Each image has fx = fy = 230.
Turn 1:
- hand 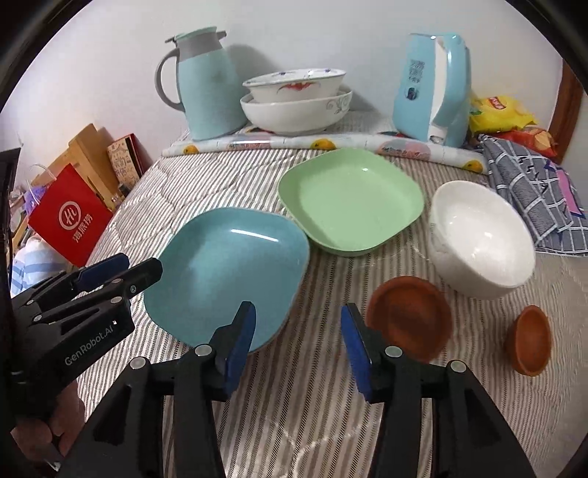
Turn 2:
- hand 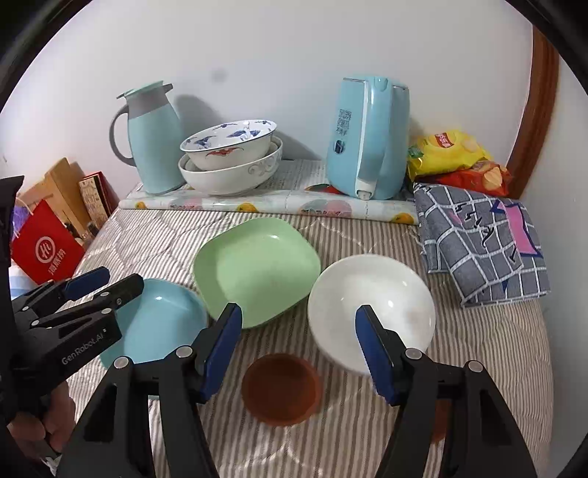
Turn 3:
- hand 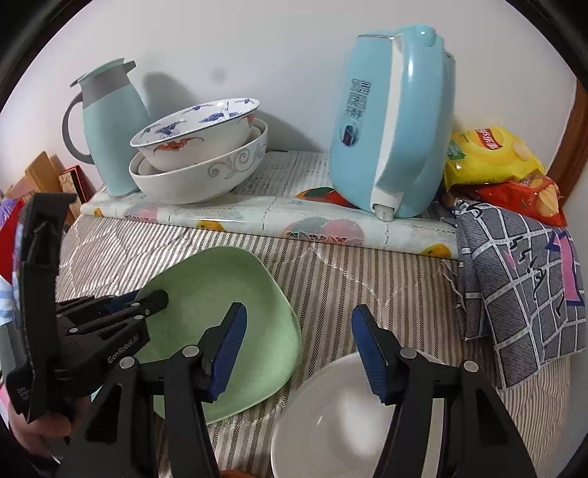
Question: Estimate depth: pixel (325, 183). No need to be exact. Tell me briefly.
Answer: Depth: 0.30 m.

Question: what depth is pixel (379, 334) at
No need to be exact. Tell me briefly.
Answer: Somewhere near 0.09 m.

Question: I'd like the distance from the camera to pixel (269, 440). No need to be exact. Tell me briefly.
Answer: 0.13 m from the camera.

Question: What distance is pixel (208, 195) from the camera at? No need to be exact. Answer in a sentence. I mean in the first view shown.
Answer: The camera is 0.30 m from pixel (208, 195).

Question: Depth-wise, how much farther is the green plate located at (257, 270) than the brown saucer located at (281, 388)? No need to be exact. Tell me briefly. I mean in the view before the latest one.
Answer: Approximately 0.11 m.

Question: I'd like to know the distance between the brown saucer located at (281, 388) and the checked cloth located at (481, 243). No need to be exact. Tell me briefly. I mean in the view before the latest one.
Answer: Roughly 0.33 m in a straight line.

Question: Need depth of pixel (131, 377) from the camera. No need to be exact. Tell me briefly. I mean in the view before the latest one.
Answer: About 0.05 m.

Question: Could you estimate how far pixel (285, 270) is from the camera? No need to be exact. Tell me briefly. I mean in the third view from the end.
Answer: Close to 0.19 m.

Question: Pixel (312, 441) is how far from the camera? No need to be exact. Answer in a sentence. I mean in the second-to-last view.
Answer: I'd estimate 0.16 m.

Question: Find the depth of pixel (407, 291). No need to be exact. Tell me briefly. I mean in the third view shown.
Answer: Approximately 0.20 m.

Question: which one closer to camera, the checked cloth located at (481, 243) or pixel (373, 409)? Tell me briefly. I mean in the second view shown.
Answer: Pixel (373, 409), by the look of it.

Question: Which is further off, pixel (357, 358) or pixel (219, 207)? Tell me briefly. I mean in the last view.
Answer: Pixel (219, 207).

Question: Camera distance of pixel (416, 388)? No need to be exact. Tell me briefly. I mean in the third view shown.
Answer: 0.06 m.

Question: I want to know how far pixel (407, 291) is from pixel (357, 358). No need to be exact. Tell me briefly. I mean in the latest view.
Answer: Roughly 0.11 m in a straight line.

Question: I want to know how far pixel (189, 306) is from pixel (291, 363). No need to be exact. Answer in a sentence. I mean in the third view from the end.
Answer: That's roughly 0.11 m.

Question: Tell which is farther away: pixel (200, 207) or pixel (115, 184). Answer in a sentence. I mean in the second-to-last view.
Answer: Pixel (115, 184) sits farther back.

